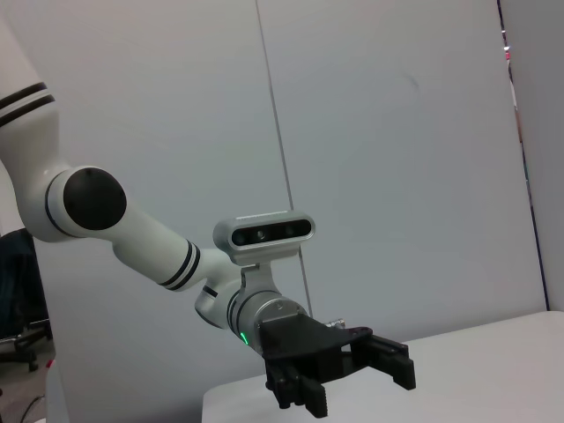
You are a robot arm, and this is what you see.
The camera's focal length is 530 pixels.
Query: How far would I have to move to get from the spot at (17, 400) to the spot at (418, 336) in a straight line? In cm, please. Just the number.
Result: 295.0
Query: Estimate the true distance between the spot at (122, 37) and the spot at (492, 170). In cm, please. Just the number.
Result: 64.7
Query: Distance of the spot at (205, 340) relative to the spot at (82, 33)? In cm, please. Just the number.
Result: 51.9
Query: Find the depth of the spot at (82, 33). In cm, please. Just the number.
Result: 83.4
